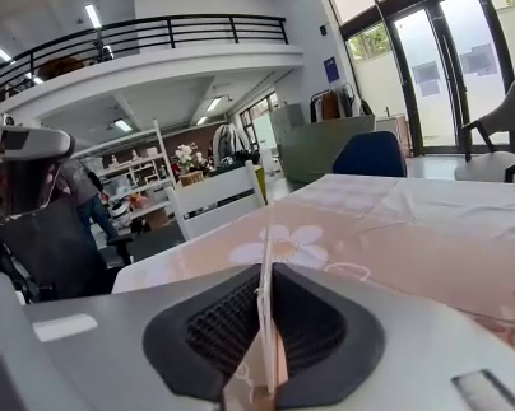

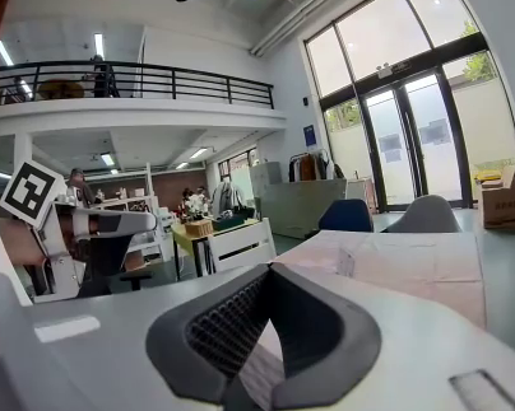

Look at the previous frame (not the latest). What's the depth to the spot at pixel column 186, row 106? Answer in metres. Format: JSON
{"estimate_m": 5.03}
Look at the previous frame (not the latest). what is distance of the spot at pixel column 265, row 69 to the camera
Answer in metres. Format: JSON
{"estimate_m": 3.33}
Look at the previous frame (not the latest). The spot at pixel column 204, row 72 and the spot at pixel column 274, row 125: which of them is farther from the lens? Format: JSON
{"estimate": "spot at pixel column 274, row 125"}
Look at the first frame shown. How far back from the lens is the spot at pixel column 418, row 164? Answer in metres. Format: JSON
{"estimate_m": 2.33}
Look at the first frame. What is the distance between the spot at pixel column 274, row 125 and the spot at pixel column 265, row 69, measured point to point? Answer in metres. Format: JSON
{"estimate_m": 1.55}
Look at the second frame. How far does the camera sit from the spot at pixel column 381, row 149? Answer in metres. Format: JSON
{"estimate_m": 3.19}
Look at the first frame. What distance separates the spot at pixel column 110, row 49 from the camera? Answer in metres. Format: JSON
{"estimate_m": 2.29}
